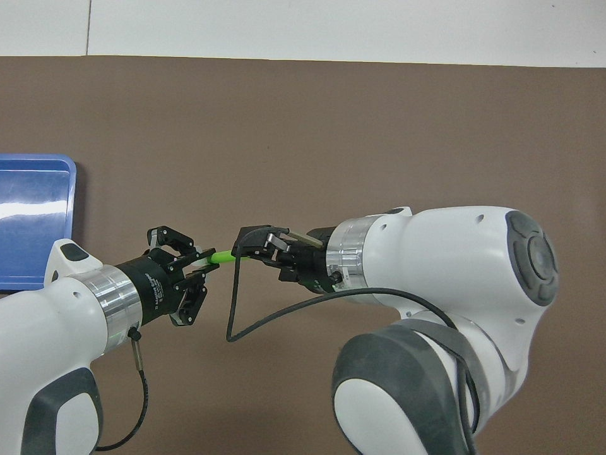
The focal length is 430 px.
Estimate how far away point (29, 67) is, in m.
0.927
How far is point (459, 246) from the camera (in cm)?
32.1
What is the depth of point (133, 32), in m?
0.940
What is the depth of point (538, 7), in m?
0.964
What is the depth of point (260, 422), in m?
0.825
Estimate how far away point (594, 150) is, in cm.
91.2
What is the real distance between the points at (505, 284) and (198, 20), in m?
0.865
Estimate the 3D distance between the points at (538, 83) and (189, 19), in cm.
76.6
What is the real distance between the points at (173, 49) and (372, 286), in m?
0.751
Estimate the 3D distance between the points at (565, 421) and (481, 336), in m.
0.697
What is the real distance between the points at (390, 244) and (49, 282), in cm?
37.4
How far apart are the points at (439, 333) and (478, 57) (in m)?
0.829
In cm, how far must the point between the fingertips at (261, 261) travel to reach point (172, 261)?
12.0
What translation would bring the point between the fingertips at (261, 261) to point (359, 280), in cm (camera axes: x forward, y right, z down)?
-19.3, 9.4, 0.2
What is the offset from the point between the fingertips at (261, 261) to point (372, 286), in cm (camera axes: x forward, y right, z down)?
-19.5, 10.5, 0.8
